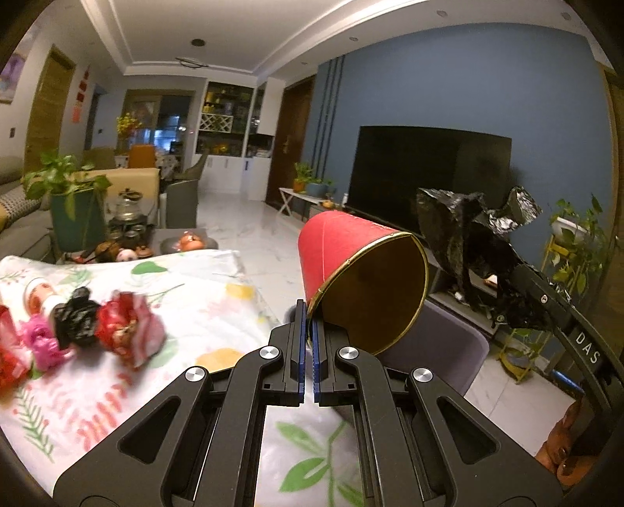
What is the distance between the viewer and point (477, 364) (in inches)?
8.92

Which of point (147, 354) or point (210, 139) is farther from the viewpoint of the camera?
point (210, 139)

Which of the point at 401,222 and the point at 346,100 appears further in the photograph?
the point at 346,100

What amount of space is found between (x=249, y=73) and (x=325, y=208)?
374.0cm

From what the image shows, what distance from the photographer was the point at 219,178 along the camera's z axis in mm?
4442

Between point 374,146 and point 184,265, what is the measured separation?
1932 mm

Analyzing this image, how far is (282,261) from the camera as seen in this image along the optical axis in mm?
1926

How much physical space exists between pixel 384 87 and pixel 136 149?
2.894m

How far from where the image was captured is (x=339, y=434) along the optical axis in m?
0.183

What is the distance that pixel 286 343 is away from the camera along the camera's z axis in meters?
0.086

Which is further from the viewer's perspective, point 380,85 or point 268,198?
point 268,198

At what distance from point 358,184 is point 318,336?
7.130ft

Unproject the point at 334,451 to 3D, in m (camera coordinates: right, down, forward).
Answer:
(0.023, 0.191, 0.164)

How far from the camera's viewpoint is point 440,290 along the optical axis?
1.307m

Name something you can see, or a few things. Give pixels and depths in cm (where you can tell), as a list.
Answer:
- red wrapper (124, 328): 16.5 cm
- small jar (38, 293)
- red paper cup (362, 281): 15.6 cm
- bench (218, 289): 35.7 cm
- pink wad (38, 339)
- small black wad (75, 318)

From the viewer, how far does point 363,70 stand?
206.7cm

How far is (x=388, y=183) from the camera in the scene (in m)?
1.826

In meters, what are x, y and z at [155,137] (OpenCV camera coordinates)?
(-3.037, -2.204, 3.549)
